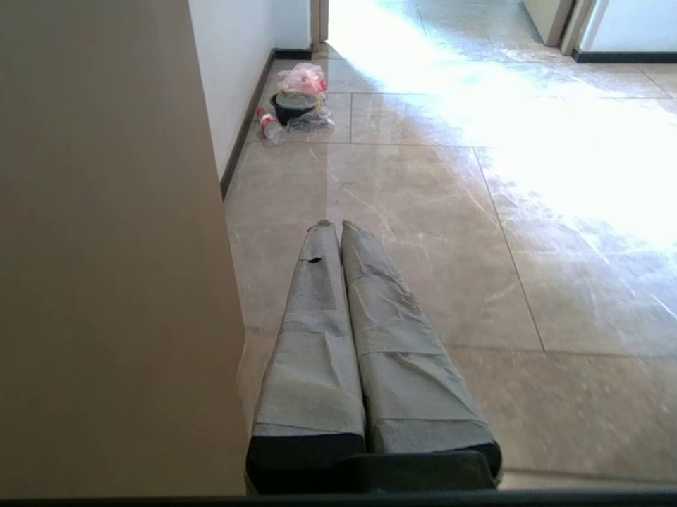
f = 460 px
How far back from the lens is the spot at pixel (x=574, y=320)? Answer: 101.9 cm.
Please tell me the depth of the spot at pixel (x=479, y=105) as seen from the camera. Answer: 179.3 cm.
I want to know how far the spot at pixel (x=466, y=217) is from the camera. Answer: 127.3 cm.
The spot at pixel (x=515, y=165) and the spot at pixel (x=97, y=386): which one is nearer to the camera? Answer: The spot at pixel (x=97, y=386).
